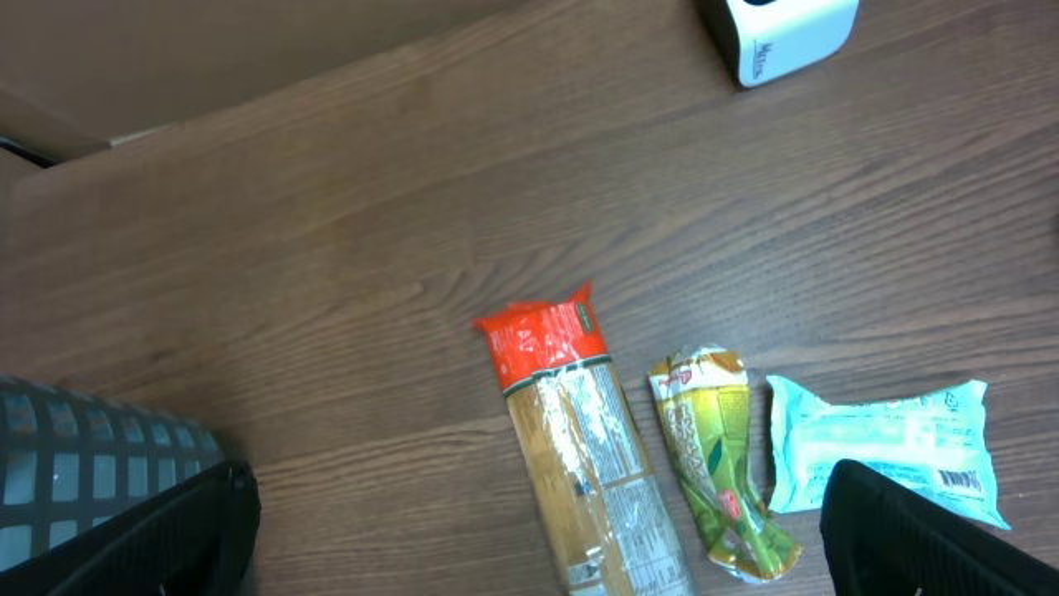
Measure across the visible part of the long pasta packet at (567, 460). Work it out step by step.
Real size ≈ 7.7 cm
Opposite edges: (529, 473), (637, 437)
Size in pixels = √((637 − 529)² + (473 − 437)²) = 114 px
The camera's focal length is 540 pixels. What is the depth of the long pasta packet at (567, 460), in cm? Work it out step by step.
Depth = focal length × real size / size in pixels = 540 × 7.7 / 114 = 36.5 cm
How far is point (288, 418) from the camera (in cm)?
45.1
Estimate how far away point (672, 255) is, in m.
0.415
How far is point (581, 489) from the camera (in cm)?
34.5
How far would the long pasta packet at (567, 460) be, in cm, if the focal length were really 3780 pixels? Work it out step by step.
Depth = focal length × real size / size in pixels = 3780 × 7.7 / 114 = 255.3 cm
